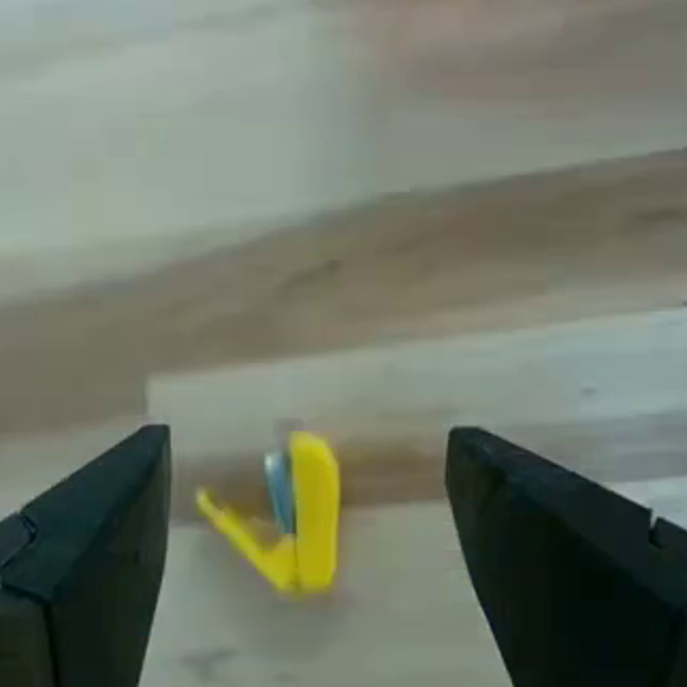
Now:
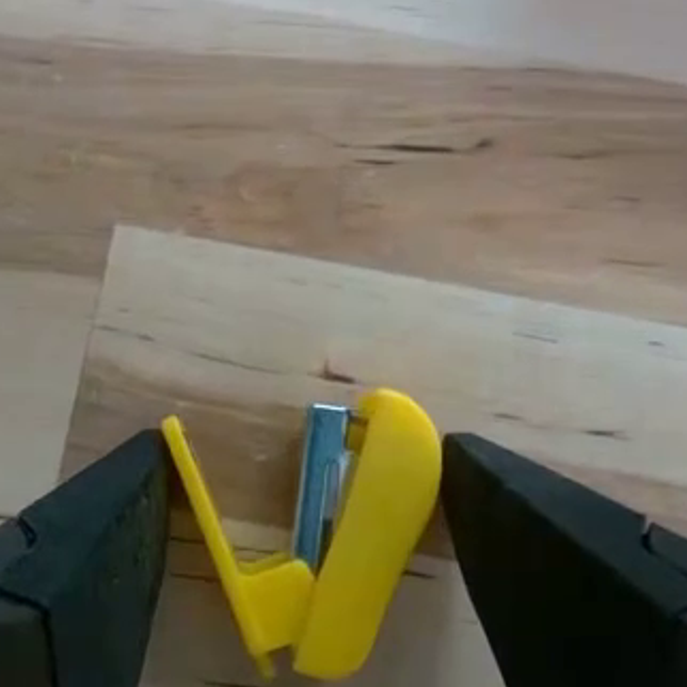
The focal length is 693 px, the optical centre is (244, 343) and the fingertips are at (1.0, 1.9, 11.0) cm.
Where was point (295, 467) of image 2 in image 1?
[267, 487]
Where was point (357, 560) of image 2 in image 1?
[315, 525]
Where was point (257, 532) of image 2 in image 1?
[266, 527]
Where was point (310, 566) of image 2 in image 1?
[292, 537]
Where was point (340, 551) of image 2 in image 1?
[302, 527]
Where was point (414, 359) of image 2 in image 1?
[328, 402]
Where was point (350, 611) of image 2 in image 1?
[319, 554]
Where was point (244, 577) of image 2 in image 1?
[267, 554]
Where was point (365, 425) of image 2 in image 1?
[290, 457]
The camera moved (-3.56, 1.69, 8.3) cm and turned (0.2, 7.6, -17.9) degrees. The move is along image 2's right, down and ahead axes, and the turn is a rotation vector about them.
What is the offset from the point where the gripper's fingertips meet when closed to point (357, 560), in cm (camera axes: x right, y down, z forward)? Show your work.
Match in image 1: (315, 525)
Lens distortion: small
With the camera's turn undone = (315, 525) rotated by (-0.2, -7.6, 17.9) degrees = (165, 526)
Parallax in x = 165 - 357 = -192 px
Pixels from centre = 165 - 244 = -79 px
Depth = (focal length * move right - pixels from centre * move ahead) / parallax = (693 * (-3.56) - (-79) * 8.3) / (-192) = (-2467.08 - (-655.7)) / (-192) = -1811.38 / (-192) = 9.4 cm
Right of the camera = (x - centre x) * depth / focal length = (357 - 244) * 9.4 / 693 = 1.5 cm
Down from the camera = (y - centre y) * depth / focal length = (560 - 343) * 9.4 / 693 = 2.9 cm
From the fingertips = (right, down, depth) - fingertips = (1.5, 2.9, 9.4) - (1.0, 1.9, 11.0) = (0.5, 1.0, -1.6) cm
Would closing now pinch that exact spot? yes
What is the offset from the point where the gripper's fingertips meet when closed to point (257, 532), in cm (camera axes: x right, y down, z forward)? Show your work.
Match in image 1: (266, 527)
Lens distortion: small
With the camera's turn undone = (266, 527) rotated by (-0.2, -7.6, 17.9) degrees = (116, 515)
Parallax in x = 116 - 257 = -141 px
Pixels from centre = 116 - 244 = -128 px
Depth = (focal length * move right - pixels from centre * move ahead) / parallax = (693 * (-3.56) - (-128) * 8.3) / (-141) = (-2467.08 - (-1062.4)) / (-141) = -1404.68 / (-141) = 10.0 cm
Right of the camera = (x - centre x) * depth / focal length = (257 - 244) * 10.0 / 693 = 0.2 cm
Down from the camera = (y - centre y) * depth / focal length = (532 - 343) * 10.0 / 693 = 2.7 cm
From the fingertips = (right, down, depth) - fingertips = (0.2, 2.7, 10.0) - (1.0, 1.9, 11.0) = (-0.8, 0.8, -1.0) cm
Would closing now pinch that exact spot? yes
